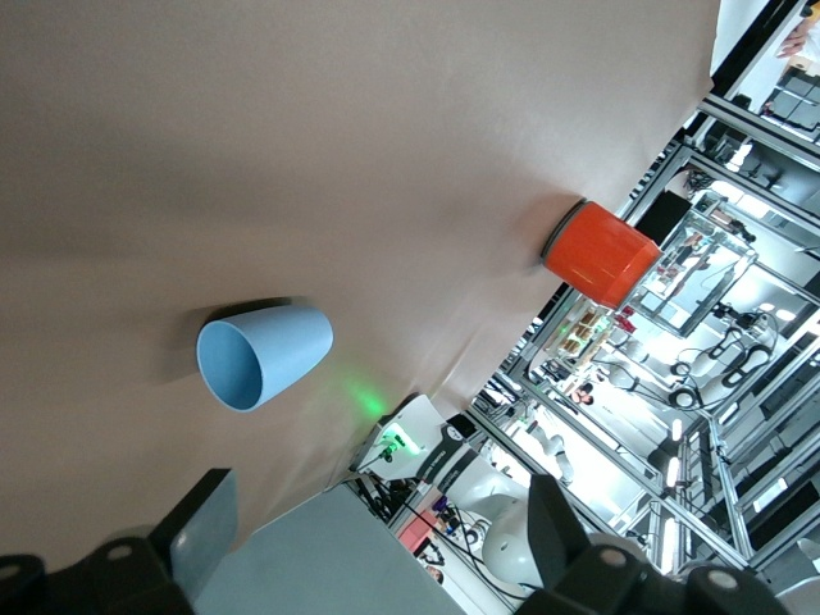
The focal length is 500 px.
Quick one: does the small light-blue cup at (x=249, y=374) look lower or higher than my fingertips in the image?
Higher.

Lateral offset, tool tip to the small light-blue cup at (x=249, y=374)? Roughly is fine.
14 cm left.

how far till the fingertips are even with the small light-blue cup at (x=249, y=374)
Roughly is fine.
Roughly 29 cm.

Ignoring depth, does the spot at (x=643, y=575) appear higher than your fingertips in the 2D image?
No.

